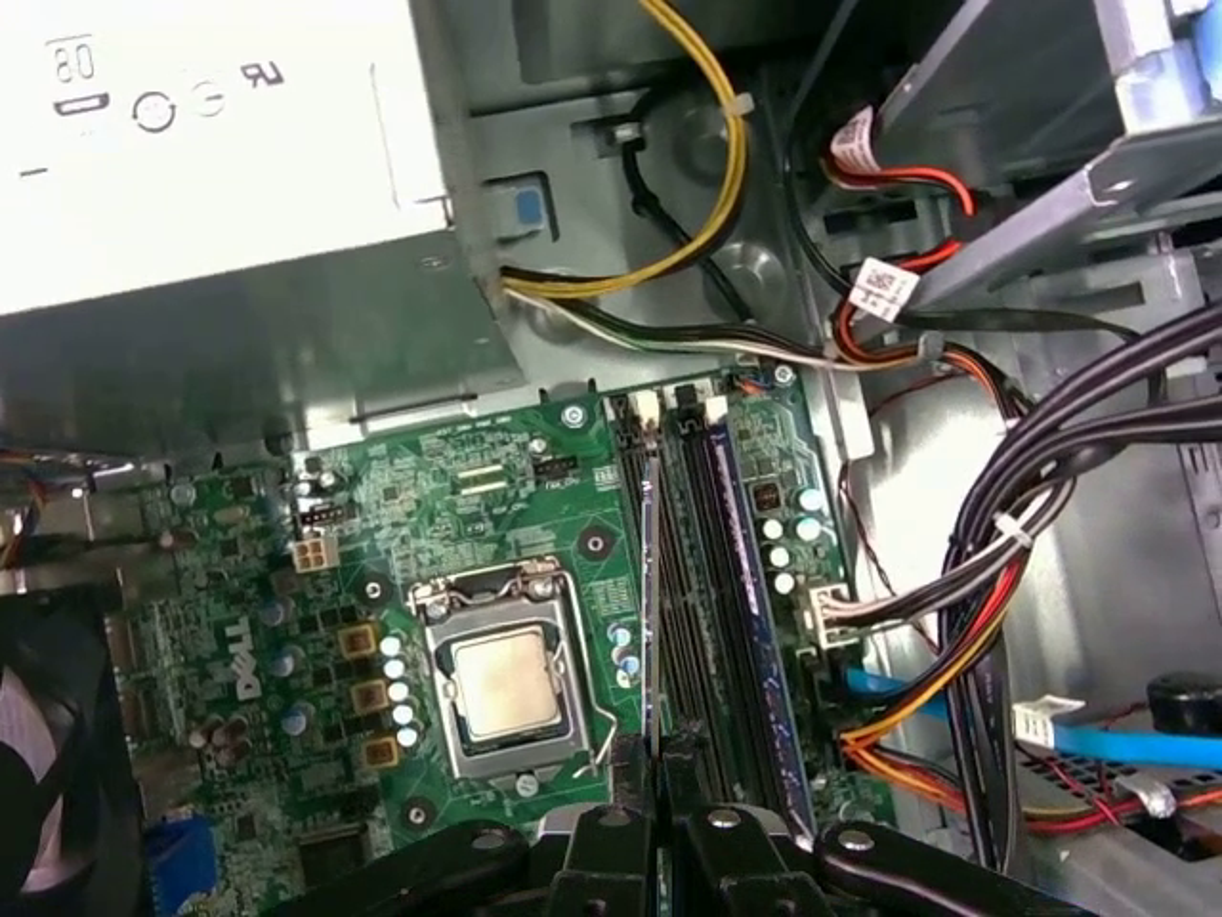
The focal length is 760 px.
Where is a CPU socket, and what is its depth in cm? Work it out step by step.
Location: (503, 625)
Edges: (487, 569), (536, 774)
Span in the image = sqrt((536 - 487)^2 + (774 - 569)^2) = 211 px
Real span: about 6.8 cm
Depth = focal length * real span / span in the image = 760 * 6.8 / 211 = 24.5 cm
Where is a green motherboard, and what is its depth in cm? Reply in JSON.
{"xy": [337, 698], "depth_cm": 24.8}
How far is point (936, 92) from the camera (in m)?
0.187
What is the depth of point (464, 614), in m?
0.247
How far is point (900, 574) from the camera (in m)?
0.271
